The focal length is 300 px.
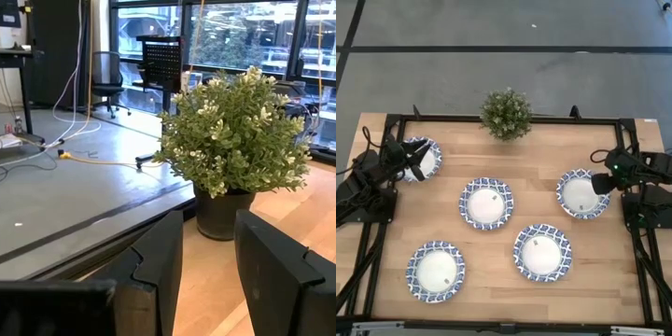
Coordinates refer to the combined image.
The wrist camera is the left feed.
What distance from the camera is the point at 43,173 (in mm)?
2587

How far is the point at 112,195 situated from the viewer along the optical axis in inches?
90.49

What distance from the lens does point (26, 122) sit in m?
3.146

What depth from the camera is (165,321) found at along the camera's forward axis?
0.234ft

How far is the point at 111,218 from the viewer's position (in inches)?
78.83

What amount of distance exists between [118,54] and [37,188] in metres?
2.404

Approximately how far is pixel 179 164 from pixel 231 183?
0.062m

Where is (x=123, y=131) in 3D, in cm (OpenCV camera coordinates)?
(-55.6, -46.6, 386.8)

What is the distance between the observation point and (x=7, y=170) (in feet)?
8.675

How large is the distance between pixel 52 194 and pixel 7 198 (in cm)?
30.0

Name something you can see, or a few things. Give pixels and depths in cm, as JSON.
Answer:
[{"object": "small green potted plant", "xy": [235, 148], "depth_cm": 32.5}]

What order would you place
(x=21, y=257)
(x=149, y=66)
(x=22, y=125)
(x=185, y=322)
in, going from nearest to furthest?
(x=185, y=322), (x=21, y=257), (x=149, y=66), (x=22, y=125)

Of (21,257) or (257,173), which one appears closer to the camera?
(257,173)

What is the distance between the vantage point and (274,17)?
293.2 centimetres

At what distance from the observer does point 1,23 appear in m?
2.742

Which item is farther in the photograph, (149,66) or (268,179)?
(149,66)

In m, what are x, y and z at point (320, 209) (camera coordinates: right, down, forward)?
(0.264, 0.072, 0.507)

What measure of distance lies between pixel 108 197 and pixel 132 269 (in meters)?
2.251
